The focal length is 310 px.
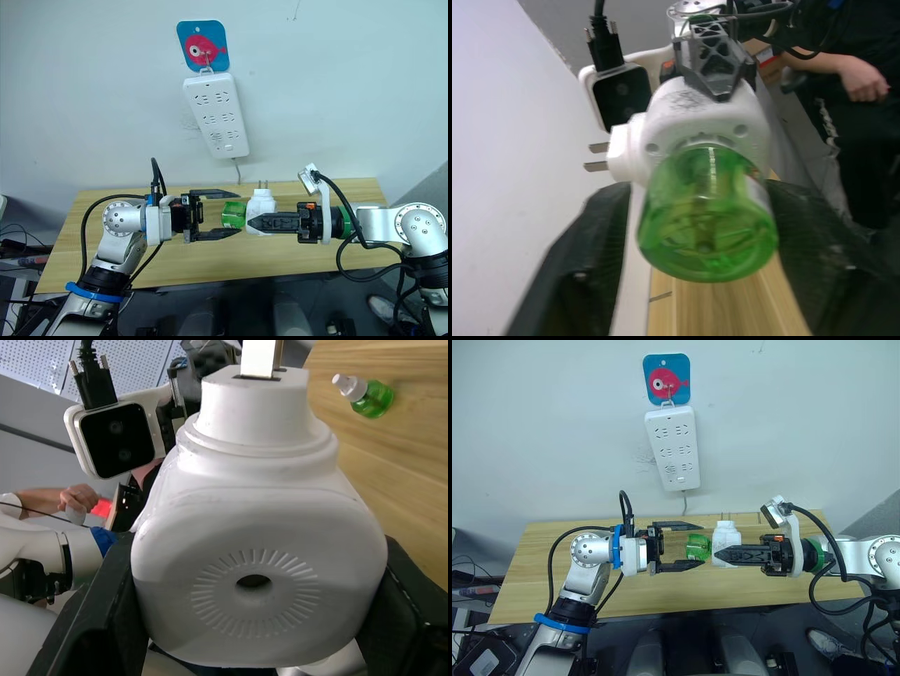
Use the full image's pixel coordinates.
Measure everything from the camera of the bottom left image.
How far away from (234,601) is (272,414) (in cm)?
4.4

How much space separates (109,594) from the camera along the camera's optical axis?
0.213 feet

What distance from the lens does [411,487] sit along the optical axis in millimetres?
334

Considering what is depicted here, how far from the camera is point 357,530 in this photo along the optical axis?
63mm

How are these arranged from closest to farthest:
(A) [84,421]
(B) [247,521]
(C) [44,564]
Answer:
1. (B) [247,521]
2. (A) [84,421]
3. (C) [44,564]

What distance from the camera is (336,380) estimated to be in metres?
0.37

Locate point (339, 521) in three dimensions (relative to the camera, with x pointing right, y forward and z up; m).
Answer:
(0.023, 0.062, -0.003)

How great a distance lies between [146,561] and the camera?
0.210 ft

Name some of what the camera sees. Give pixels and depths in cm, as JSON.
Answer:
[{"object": "heater", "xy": [257, 548], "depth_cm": 6.5}, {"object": "white cap", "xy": [354, 389], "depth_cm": 37.6}]

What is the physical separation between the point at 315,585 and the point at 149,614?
4.0 cm

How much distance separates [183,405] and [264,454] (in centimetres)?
15.3

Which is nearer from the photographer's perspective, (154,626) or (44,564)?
(154,626)

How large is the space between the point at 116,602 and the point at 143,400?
15.4cm

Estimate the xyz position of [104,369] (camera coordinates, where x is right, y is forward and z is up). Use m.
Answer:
(-0.072, 0.178, 0.083)

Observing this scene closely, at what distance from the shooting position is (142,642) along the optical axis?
3.14 inches

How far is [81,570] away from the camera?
1.055ft

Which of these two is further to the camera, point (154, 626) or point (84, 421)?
point (84, 421)

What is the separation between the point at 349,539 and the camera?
0.209 feet
